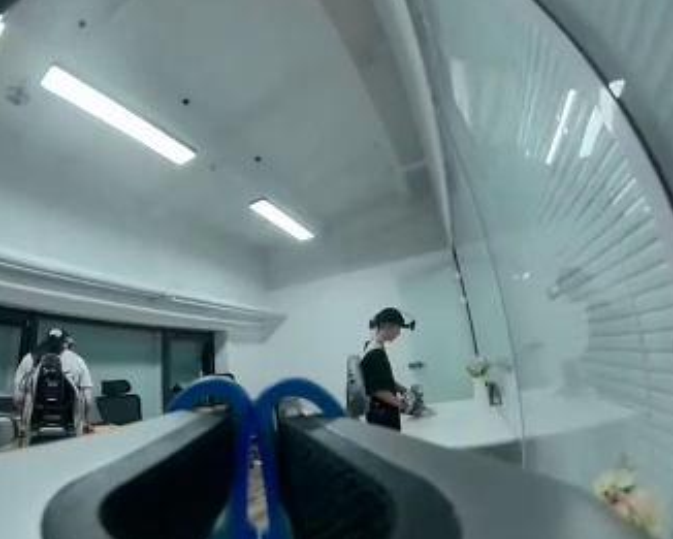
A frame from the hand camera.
The surface at (279,339) lies at roughly five hundred ten centimetres from the camera.
When the surface at (223,62) and the surface at (471,341) are compared by camera distance, the farther is the surface at (471,341).
The surface at (446,374) appears at a camera distance of four hundred twelve centimetres.
Between the surface at (409,279) and the surface at (482,168), the object deeper in the scene is the surface at (409,279).
The z-distance from the camera to the surface at (221,145) is two hundred ninety-eight centimetres.
A straight line from the surface at (279,339) to the surface at (223,62) would be four hundred seventeen centimetres long.
